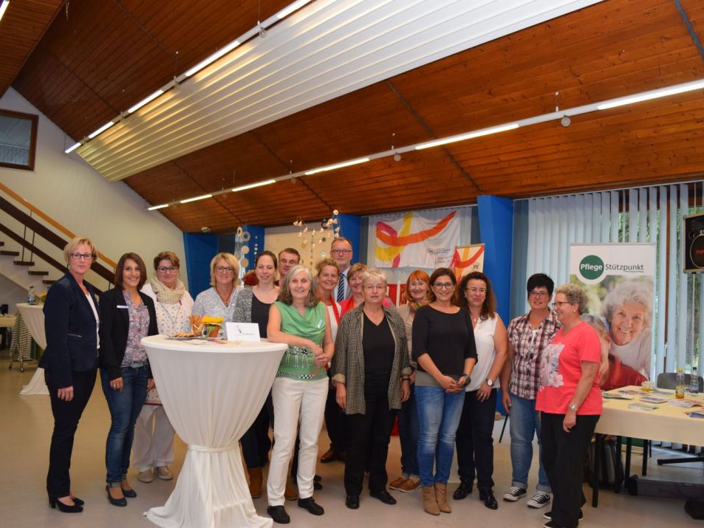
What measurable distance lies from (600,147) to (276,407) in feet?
14.8

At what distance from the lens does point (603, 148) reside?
6102 mm

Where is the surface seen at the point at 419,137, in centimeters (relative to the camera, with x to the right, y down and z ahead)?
(84, -156, 727)

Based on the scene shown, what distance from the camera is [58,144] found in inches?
512

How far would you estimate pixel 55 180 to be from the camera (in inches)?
509

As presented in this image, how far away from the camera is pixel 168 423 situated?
13.4ft

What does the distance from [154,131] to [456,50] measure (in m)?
6.34

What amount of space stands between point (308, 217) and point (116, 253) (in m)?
5.52

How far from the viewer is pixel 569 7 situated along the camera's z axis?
15.5ft

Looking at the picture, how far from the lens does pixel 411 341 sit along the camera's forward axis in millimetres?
4113

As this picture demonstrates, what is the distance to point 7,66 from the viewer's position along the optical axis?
416 inches

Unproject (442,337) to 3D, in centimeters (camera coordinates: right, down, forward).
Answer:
(57, 46, 368)

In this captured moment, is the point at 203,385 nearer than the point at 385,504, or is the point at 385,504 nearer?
the point at 203,385

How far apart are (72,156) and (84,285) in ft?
36.3

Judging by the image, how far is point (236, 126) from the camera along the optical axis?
878 cm

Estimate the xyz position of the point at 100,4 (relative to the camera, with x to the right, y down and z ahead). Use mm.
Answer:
(-3404, -3513, 7957)

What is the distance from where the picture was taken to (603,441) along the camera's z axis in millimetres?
4302

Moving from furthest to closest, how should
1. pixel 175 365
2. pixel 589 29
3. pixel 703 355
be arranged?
pixel 703 355, pixel 589 29, pixel 175 365

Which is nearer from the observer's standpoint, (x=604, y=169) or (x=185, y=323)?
(x=185, y=323)

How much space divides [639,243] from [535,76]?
1.96m

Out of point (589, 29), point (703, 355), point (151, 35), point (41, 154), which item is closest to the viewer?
point (589, 29)

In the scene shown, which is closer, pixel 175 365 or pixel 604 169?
pixel 175 365

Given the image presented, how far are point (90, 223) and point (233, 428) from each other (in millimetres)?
11735
